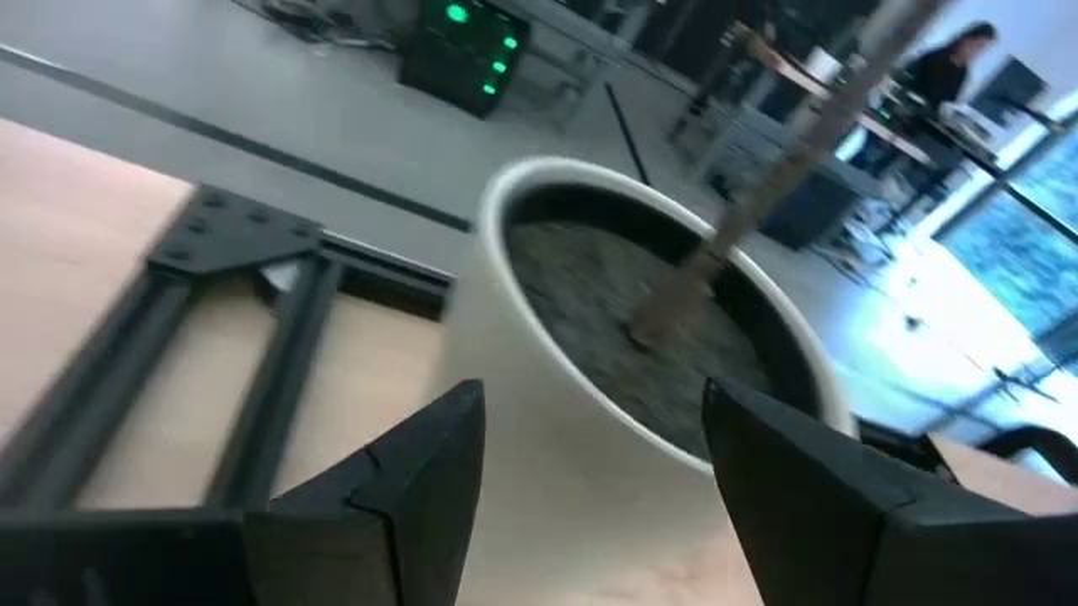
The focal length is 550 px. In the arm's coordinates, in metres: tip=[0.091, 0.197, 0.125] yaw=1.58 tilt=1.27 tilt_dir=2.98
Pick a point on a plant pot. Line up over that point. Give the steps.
Plant pot: pixel (600, 504)
Where the gripper would land: below the image
Gap right in the image ≈ 0.023 m
Gap up in the image ≈ 0.002 m
Image right, in the arm's axes = (cos(yaw), sin(yaw)) = (cos(1.58), sin(1.58)) = (-0.009, 1.000)
Image up, in the arm's axes = (-sin(yaw), cos(yaw)) = (-1.000, -0.009)
Move = gap right · image right + gap up · image up = 0.023 · (-0.009, 1.000) + 0.002 · (-1.000, -0.009) = (-0.002, 0.023) m
New position = tip + move = (0.091, 0.197) + (-0.002, 0.023) = (0.089, 0.220) m
Length of the move = √((-0.002)² + 0.023²) = 0.023 m
Lined up before moving (within 0.02 m)? 0.023 ≥ 0.02, so no
